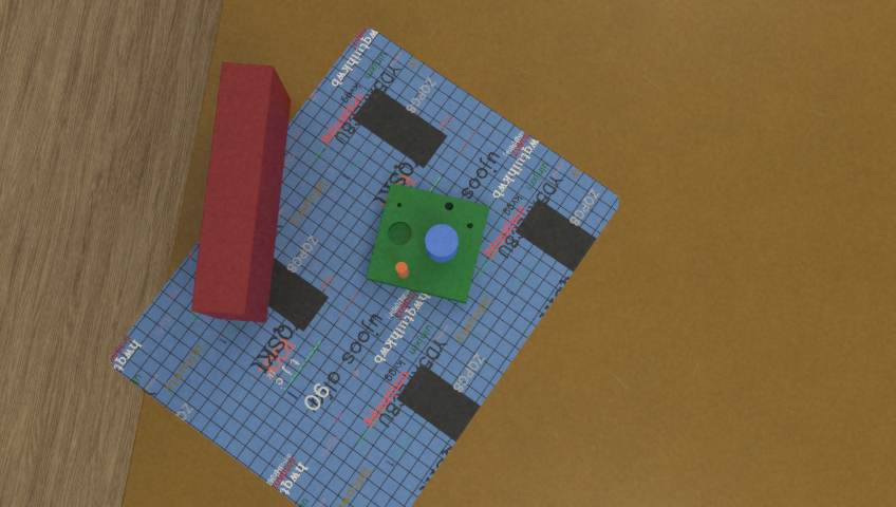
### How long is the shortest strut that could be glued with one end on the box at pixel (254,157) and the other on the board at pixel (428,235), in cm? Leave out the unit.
8.9

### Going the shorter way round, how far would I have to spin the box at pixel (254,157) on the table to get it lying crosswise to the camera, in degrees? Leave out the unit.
86

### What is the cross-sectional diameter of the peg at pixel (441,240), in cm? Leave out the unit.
2.9

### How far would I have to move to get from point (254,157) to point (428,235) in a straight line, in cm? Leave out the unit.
16.4

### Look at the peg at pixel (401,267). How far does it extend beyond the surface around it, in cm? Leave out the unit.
3.8

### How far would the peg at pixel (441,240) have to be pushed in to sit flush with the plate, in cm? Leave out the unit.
3.6

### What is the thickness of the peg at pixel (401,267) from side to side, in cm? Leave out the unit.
1.0

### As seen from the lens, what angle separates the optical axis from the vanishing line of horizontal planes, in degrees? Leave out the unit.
81

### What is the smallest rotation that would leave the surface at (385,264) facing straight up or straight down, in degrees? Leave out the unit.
0

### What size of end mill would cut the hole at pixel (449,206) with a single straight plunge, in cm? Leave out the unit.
0.8

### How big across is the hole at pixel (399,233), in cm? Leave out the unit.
2.2

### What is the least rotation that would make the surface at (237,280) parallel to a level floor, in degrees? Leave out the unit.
0

